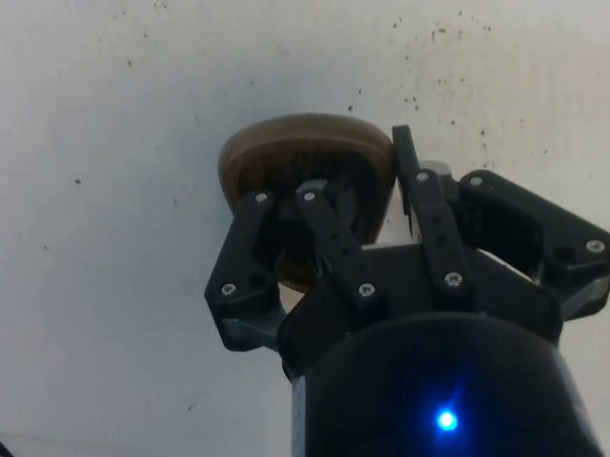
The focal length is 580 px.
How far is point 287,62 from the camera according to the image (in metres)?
0.352

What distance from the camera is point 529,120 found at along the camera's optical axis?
372 millimetres

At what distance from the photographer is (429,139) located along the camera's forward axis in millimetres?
382

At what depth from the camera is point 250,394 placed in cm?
56.0

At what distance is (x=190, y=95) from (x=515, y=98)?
7.99 inches

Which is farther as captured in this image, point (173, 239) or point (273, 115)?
point (173, 239)

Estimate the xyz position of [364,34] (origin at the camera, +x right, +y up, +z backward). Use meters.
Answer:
(0.034, 0.119, -0.341)

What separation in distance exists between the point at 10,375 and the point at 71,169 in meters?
0.257

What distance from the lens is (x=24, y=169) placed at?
40.6 centimetres

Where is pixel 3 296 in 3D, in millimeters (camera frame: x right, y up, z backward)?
(-252, -48, -485)

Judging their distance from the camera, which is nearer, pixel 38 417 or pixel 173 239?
pixel 173 239

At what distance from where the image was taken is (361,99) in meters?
0.366

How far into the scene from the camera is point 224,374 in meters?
0.542

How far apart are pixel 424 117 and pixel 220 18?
139 millimetres

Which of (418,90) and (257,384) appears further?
(257,384)

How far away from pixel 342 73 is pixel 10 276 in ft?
1.027

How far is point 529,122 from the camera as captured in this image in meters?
0.373

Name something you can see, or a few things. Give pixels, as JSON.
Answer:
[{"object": "cup", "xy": [287, 157]}]
